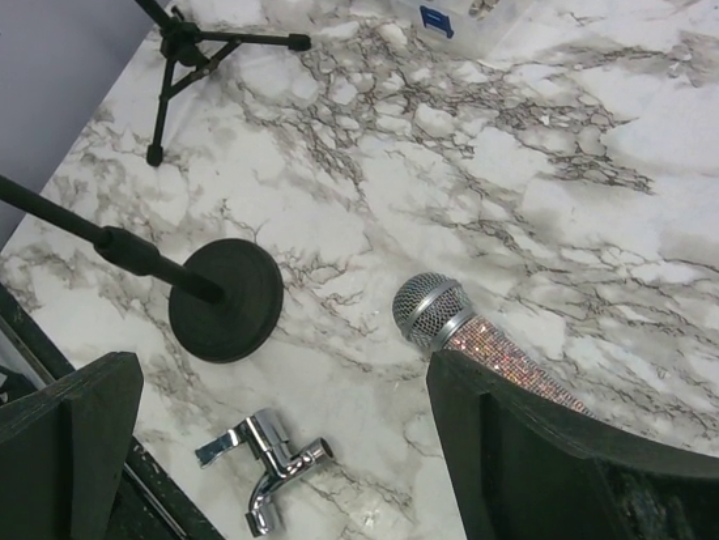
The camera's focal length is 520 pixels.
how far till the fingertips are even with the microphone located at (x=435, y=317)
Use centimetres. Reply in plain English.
The axial distance from the jaws to the microphone located at (x=435, y=317) is 11.7 cm.

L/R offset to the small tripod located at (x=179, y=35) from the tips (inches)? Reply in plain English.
To be in line with the small tripod located at (x=179, y=35), the fingertips should slide 4.2 in left.

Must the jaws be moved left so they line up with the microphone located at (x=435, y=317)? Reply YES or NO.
NO.

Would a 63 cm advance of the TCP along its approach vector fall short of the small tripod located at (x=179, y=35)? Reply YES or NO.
NO.

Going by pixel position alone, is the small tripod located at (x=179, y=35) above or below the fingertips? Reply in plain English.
In the image, the small tripod located at (x=179, y=35) is above the fingertips.

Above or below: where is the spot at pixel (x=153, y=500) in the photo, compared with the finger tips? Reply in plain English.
The spot at pixel (x=153, y=500) appears below the finger tips in the photo.

